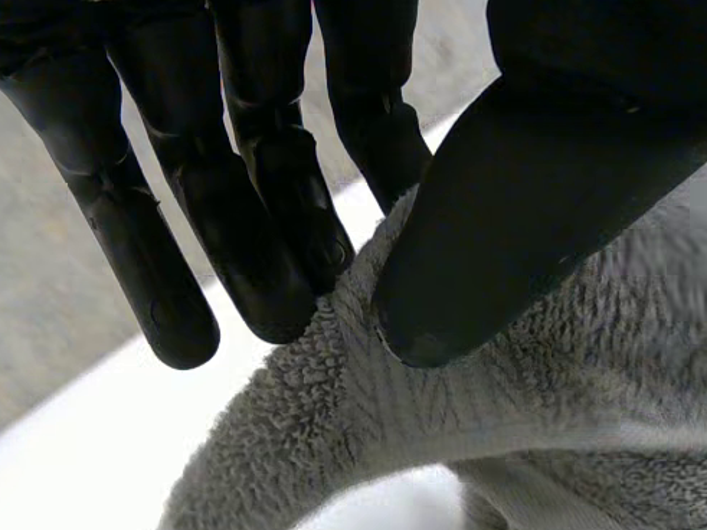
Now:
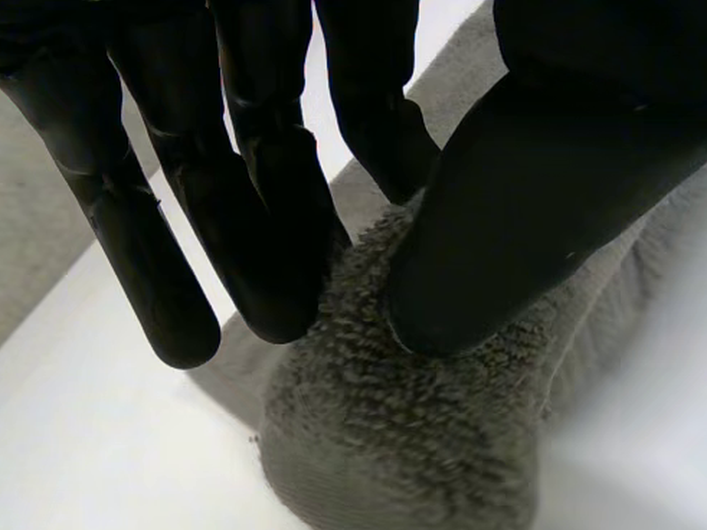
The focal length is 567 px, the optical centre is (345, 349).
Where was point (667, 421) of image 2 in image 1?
out of view
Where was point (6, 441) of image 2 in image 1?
[81, 468]
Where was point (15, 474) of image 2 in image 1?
[83, 510]
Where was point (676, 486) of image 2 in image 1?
out of view
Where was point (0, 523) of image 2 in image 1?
out of view
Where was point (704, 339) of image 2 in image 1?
out of view
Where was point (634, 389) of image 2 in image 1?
out of view
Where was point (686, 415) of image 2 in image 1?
out of view
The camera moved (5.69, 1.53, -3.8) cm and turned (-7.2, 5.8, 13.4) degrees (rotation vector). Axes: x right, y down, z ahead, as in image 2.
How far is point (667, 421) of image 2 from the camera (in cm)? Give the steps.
In image 1: out of view, so can't triangulate
Depth by eye ≈ 19.1 cm
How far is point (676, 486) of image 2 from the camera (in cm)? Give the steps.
In image 1: out of view, so can't triangulate
Depth by eye ≈ 17.8 cm
